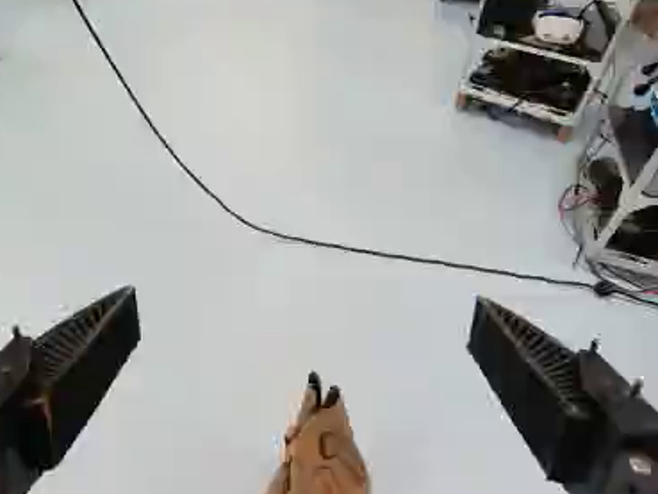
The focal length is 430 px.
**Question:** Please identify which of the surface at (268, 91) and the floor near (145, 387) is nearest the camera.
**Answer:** floor near (145, 387)

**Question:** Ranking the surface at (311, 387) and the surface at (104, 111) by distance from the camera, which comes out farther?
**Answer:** surface at (104, 111)

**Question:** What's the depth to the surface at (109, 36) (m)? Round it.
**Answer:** 2.6

